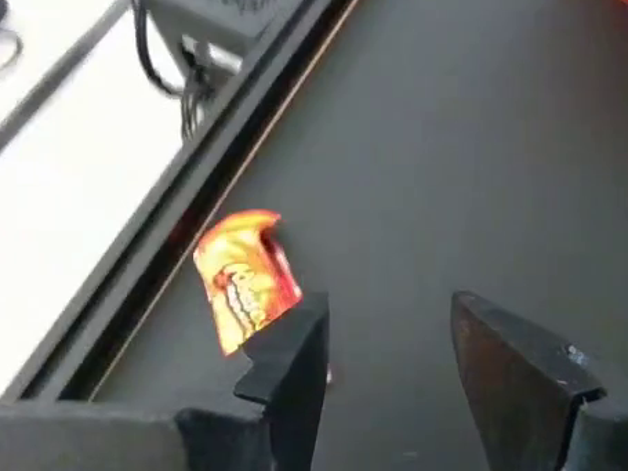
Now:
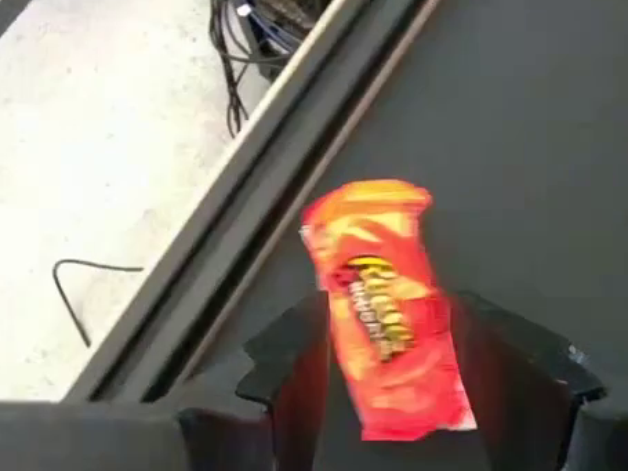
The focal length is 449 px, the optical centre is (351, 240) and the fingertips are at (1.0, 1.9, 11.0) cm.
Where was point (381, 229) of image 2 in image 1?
[242, 244]
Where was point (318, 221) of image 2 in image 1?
[204, 246]
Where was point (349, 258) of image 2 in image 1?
[224, 267]
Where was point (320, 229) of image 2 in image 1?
[204, 251]
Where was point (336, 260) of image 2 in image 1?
[215, 270]
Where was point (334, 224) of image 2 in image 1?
[212, 245]
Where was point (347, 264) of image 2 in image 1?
[222, 272]
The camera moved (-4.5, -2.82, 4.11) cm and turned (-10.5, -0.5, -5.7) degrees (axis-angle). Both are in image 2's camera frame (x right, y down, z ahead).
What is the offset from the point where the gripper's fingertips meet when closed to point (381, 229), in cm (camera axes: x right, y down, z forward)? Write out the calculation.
Match in image 1: (242, 244)
Lens distortion: small
Corrected for the turn = (242, 244) rotated by (10.5, 0.5, 5.7) degrees = (249, 150)
Disparity in x = 249 - 381 = -132 px
Pixels from centre = 249 - 351 = -102 px
Depth = (focal length * move right - pixels from centre * move ahead) / disparity = (449 * (-4.5) - (-102) * 4.11) / (-132) = (-2020.5 - (-419.22)) / (-132) = -1601.28 / (-132) = 12.1 cm
Right of the camera = (x - centre x) * depth / focal length = (381 - 351) * 12.1 / 449 = 0.8 cm
Down from the camera = (y - centre y) * depth / focal length = (229 - 240) * 12.1 / 449 = -0.3 cm
Offset = (right, down, depth) - fingertips = (0.8, -0.3, 12.1) - (1.0, 1.9, 11.0) = (-0.2, -2.2, 1.1) cm
If I closed now, would that point be between the fingertips? no
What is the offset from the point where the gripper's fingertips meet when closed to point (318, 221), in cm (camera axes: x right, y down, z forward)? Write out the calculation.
Match in image 1: (204, 246)
Lens distortion: small
Corrected for the turn = (204, 246) rotated by (10.5, 0.5, 5.7) degrees = (210, 148)
Disparity in x = 210 - 318 = -108 px
Pixels from centre = 210 - 351 = -141 px
Depth = (focal length * move right - pixels from centre * move ahead) / disparity = (449 * (-4.5) - (-141) * 4.11) / (-108) = (-2020.5 - (-579.51)) / (-108) = -1440.99 / (-108) = 13.3 cm
Right of the camera = (x - centre x) * depth / focal length = (318 - 351) * 13.3 / 449 = -1.0 cm
Down from the camera = (y - centre y) * depth / focal length = (221 - 240) * 13.3 / 449 = -0.6 cm
Offset = (right, down, depth) - fingertips = (-1.0, -0.6, 13.3) - (1.0, 1.9, 11.0) = (-2.0, -2.5, 2.3) cm
If I closed now, would that point be between the fingertips? no
